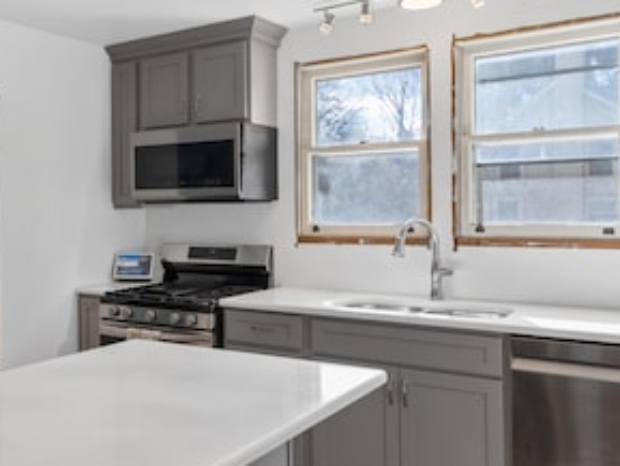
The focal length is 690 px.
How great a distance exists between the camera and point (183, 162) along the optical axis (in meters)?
3.71

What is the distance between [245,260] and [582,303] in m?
1.68

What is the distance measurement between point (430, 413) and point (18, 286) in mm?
2086

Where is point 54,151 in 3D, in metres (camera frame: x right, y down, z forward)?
(-1.42, -0.46, 3.64)

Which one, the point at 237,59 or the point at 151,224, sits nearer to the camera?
the point at 237,59

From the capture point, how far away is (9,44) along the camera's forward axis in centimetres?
334

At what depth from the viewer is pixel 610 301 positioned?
10.6ft

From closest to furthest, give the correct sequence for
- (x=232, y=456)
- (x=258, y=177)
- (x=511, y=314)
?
(x=232, y=456) → (x=511, y=314) → (x=258, y=177)

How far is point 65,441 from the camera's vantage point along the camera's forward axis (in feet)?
3.97

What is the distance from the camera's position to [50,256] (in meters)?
3.61

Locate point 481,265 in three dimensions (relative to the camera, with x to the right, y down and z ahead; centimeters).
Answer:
(78, 15, 347)

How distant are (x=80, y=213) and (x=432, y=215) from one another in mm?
1932

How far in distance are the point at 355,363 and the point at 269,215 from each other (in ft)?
3.88

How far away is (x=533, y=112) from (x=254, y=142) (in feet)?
4.37

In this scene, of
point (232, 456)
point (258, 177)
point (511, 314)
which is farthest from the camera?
point (258, 177)

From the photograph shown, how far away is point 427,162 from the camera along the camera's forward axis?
11.7ft

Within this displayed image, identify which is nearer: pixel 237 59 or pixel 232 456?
pixel 232 456

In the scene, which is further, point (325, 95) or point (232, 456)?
point (325, 95)

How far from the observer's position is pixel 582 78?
3.31m

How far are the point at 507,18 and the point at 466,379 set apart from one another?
166cm

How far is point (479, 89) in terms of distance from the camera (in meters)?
3.51

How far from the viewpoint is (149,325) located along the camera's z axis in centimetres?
347

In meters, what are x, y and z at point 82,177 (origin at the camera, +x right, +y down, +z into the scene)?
(-1.33, -0.33, 3.85)
